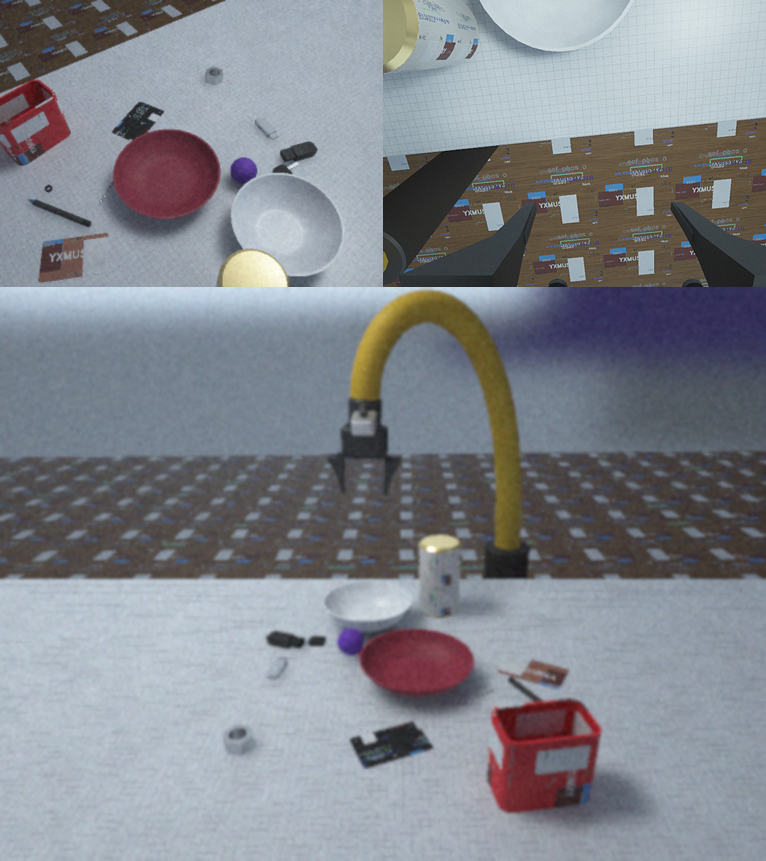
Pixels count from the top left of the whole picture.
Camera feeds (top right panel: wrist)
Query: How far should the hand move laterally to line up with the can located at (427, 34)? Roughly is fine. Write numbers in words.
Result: eleven centimetres left
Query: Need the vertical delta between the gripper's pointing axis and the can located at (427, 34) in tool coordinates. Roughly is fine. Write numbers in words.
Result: nine centimetres up
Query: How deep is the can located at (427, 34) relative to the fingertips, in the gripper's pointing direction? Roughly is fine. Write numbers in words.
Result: five centimetres
